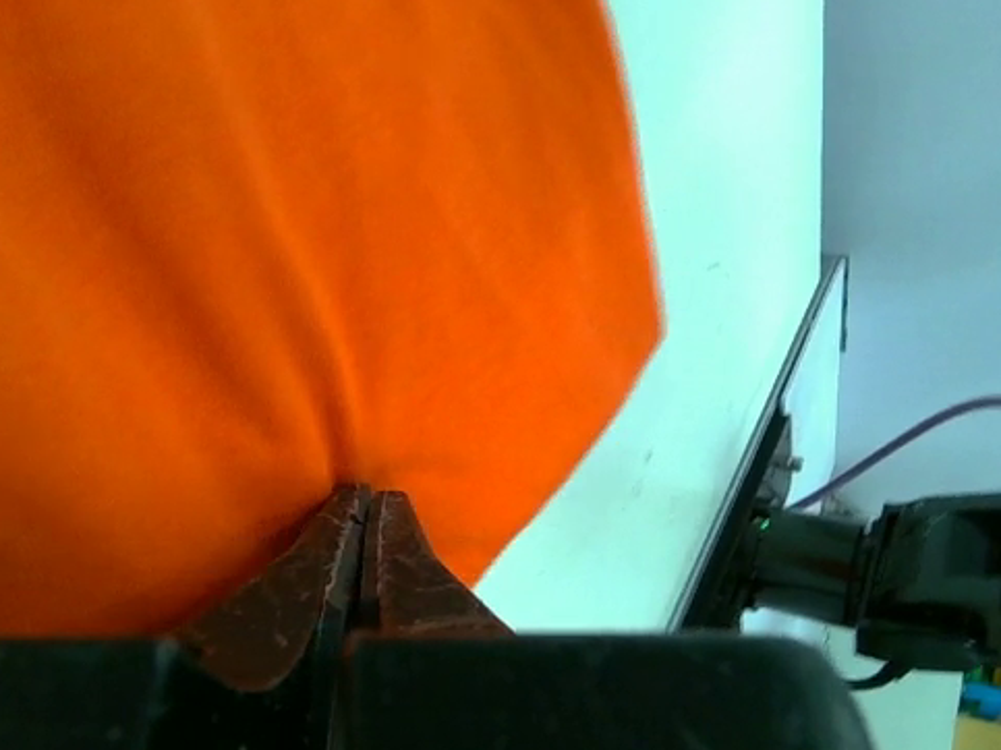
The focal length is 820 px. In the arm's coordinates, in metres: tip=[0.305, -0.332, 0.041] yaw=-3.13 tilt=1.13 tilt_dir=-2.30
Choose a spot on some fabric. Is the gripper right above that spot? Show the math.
Fabric: at (170, 222)
Where the gripper would land: (371, 507)
Offset right in the picture ≈ -0.038 m
Offset up in the picture ≈ 0.048 m
Picture right, in the arm's axes = (cos(yaw), sin(yaw)) = (cos(-3.13), sin(-3.13)) = (-1.000, -0.012)
Picture up, in the arm's axes = (-sin(yaw), cos(yaw)) = (0.012, -1.000)
Move = offset right × picture right + offset up × picture up = -0.038 × (-1.000, -0.012) + 0.048 × (0.012, -1.000) = (0.039, -0.048) m
Target = tip + move = (0.305, -0.332) + (0.039, -0.048) = (0.344, -0.380) m
Length of the move = √(0.039² + (-0.048)²) = 0.062 m
Lined up (within 0.02 m)? 0.062 ≥ 0.02, so no
